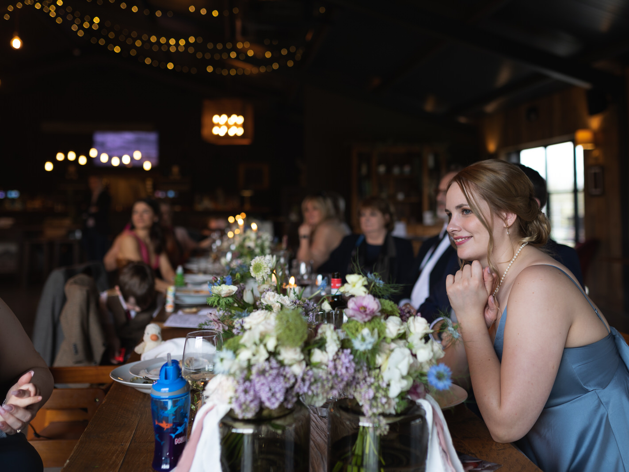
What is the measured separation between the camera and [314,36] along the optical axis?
27.3 feet

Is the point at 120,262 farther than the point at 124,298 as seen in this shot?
Yes

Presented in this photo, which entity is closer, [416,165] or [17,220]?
[416,165]

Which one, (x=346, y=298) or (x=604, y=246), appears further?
(x=604, y=246)

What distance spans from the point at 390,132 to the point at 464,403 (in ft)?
29.7

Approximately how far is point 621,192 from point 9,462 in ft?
22.0

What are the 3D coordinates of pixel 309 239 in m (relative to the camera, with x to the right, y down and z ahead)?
(-0.05, 0.03, 4.87)

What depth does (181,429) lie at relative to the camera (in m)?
0.99

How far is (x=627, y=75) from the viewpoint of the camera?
6.03 meters

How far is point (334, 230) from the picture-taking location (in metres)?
4.77

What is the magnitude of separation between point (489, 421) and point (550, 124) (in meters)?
7.44

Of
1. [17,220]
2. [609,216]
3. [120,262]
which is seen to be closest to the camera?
[120,262]

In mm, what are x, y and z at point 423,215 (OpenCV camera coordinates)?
(2058, -385, 9530)

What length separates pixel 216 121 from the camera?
19.6 ft

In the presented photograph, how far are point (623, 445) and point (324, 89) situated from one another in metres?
9.44

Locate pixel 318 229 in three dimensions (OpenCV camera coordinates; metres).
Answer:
(0.04, -0.06, 4.79)

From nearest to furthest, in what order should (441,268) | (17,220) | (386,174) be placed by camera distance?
(441,268) → (386,174) → (17,220)

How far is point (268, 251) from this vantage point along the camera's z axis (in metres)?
3.59

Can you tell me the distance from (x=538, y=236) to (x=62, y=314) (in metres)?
2.22

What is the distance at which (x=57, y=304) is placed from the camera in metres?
2.62

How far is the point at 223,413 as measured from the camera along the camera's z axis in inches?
31.5

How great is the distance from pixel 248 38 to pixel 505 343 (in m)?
6.85

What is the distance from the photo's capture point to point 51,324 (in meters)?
2.60
